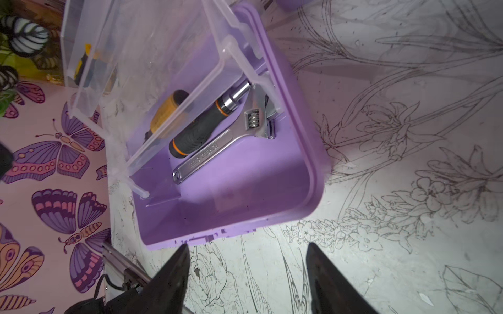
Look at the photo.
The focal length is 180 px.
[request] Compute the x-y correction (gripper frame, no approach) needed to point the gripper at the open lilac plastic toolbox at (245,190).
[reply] 0.1 inches left, 2.0 inches down
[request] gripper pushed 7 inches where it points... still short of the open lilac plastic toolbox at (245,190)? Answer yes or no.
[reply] no
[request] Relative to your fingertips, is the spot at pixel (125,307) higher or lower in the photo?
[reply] lower
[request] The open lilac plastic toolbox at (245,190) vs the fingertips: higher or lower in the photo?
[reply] higher
